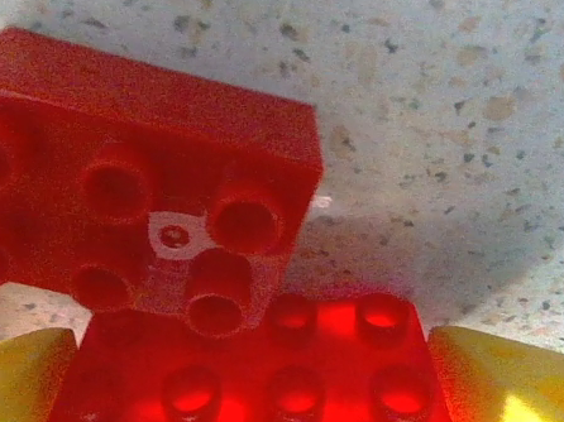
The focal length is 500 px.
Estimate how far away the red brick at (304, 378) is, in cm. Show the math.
Physical size ≈ 6.1 cm
Edge pixels: (65, 378), (436, 378)
Size in pixels = 436 − 65 = 371 px
Depth = focal length × physical size / size in pixels = 500 × 6.1 / 371 = 8.2 cm
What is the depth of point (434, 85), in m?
0.074
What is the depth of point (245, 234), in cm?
6.3
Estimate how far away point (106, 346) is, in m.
0.083
